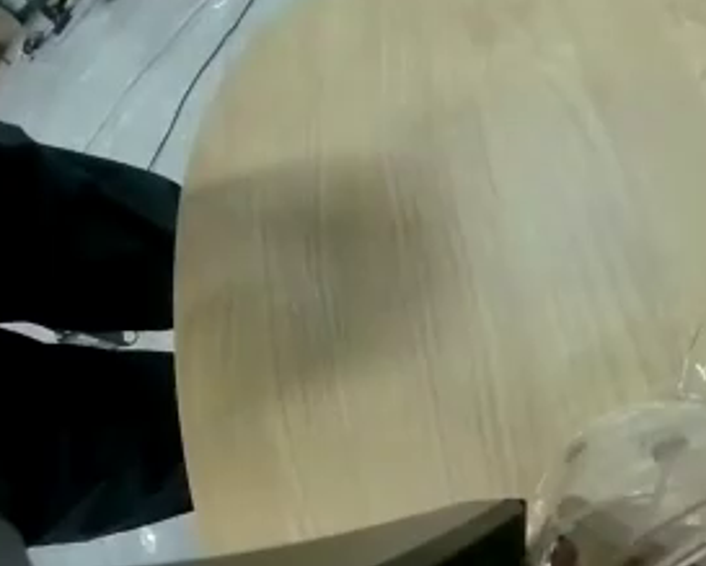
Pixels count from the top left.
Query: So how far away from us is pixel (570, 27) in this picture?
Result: ~165 mm.
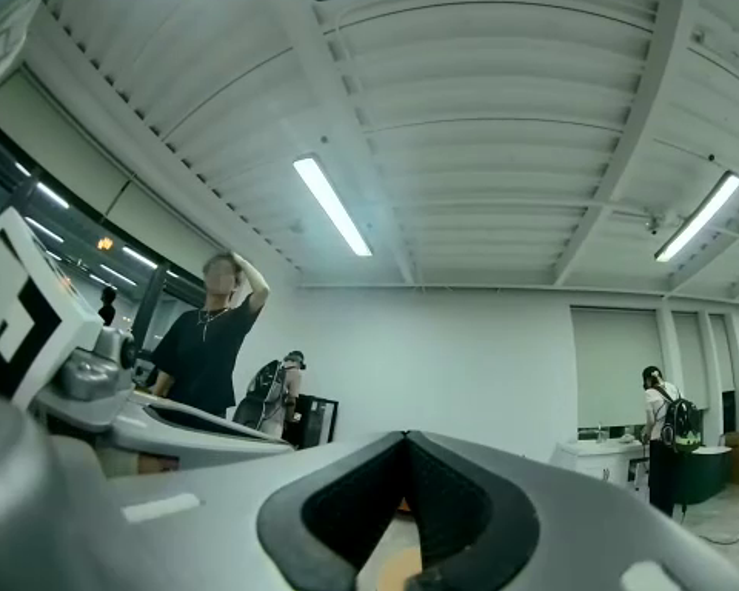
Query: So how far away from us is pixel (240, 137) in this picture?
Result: ~1669 mm.
